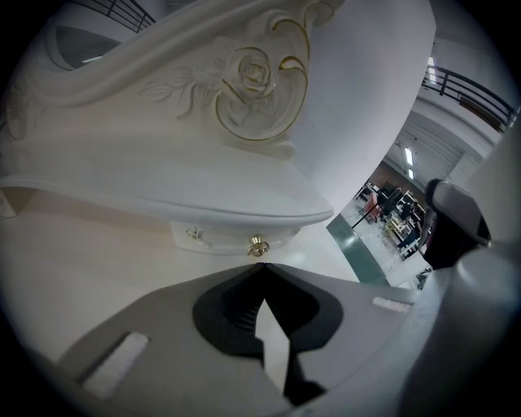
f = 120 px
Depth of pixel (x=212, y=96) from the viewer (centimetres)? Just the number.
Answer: 11.0
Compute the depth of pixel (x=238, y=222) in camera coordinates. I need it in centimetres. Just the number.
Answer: 8.2
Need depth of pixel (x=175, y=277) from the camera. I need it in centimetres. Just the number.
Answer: 10.4
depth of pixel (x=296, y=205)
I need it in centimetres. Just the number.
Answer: 11.3
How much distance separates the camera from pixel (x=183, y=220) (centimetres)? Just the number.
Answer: 7.0
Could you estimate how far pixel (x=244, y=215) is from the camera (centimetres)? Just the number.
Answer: 8.3
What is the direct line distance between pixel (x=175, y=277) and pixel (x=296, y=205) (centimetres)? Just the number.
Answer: 14.6
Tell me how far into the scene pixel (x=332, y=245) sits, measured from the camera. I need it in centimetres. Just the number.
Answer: 23.6
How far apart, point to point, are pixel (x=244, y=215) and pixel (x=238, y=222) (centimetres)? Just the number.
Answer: 0.6
